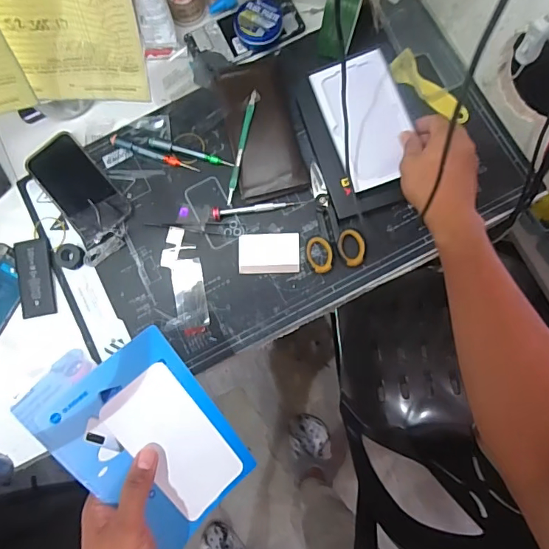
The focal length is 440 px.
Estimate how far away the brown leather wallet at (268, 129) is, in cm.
55.9
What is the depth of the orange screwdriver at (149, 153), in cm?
57.5
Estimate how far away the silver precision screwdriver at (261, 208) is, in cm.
55.1
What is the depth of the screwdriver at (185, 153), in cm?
56.9
